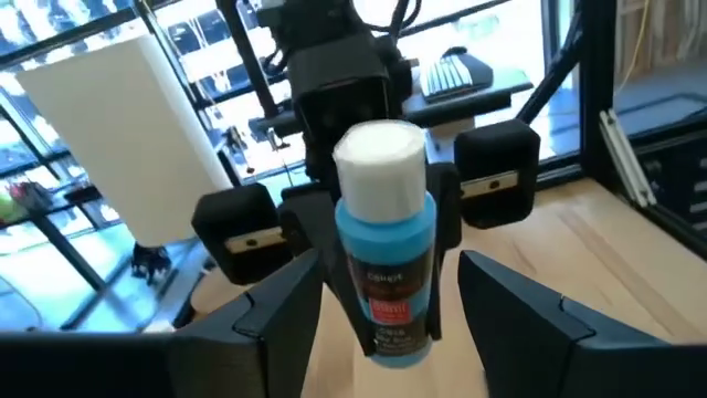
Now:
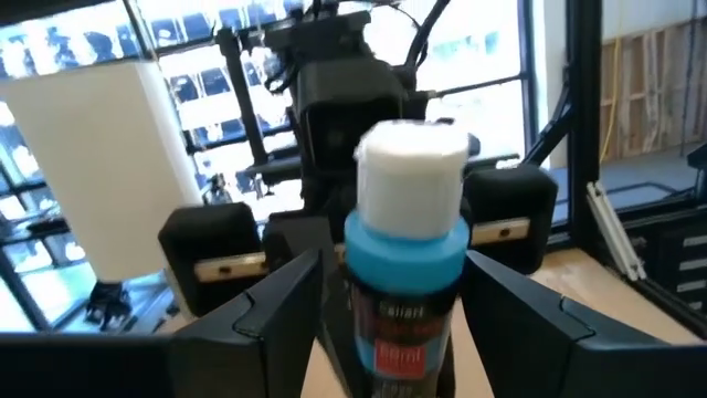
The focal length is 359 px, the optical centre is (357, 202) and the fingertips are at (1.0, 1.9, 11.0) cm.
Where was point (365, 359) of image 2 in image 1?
[365, 310]
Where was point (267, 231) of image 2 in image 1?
[281, 208]
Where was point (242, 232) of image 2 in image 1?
[261, 209]
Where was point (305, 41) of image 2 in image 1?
[296, 19]
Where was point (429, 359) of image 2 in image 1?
[414, 308]
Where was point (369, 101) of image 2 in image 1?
[354, 83]
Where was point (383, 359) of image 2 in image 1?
[377, 312]
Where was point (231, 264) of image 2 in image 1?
[255, 238]
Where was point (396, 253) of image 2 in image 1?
[375, 234]
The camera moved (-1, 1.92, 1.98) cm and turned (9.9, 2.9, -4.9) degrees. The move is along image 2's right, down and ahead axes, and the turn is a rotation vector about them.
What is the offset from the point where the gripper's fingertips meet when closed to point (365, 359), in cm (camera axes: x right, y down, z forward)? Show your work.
Match in image 1: (365, 310)
Lens distortion: small
With the camera's turn undone = (365, 310) rotated by (-9.9, -2.9, 4.9) degrees = (334, 382)
Parallax in x = 334 - 365 = -31 px
Pixels from centre = 334 - 357 = -23 px
Depth = (focal length * move right - pixels from centre * move ahead) / parallax = (359 * (-1) - (-23) * 1.98) / (-31) = (-359 - (-45.54)) / (-31) = -313.46 / (-31) = 10.1 cm
Right of the camera = (x - centre x) * depth / focal length = (365 - 357) * 10.1 / 359 = 0.2 cm
Down from the camera = (y - centre y) * depth / focal length = (359 - 202) * 10.1 / 359 = 4.4 cm
From the fingertips = (right, down, depth) - fingertips = (0.2, 4.4, 10.1) - (1.0, 1.9, 11.0) = (-0.8, 2.5, -0.9) cm
Would closing now pinch that exact spot? no
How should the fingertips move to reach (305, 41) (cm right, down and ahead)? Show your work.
Match in image 1: (296, 19)
Lens distortion: small
With the camera's turn undone = (296, 19) rotated by (-9.9, -2.9, 4.9) degrees = (294, 85)
Parallax in y = 85 - 41 = 44 px
Pixels from centre = 85 - 202 = -117 px
Depth = (focal length * move down - pixels from centre * move ahead) / parallax = (359 * 1.92 - (-117) * 1.98) / 44 = (689.28 - (-231.66)) / 44 = 920.94 / 44 = 20.9 cm
Right of the camera = (x - centre x) * depth / focal length = (305 - 357) * 20.9 / 359 = -3.0 cm
Down from the camera = (y - centre y) * depth / focal length = (41 - 202) * 20.9 / 359 = -9.4 cm
From the fingertips = (right, down, depth) - fingertips = (-3.0, -9.4, 20.9) - (1.0, 1.9, 11.0) = (-4.0, -11.3, 9.9) cm
Would closing now pinch that exact spot? no
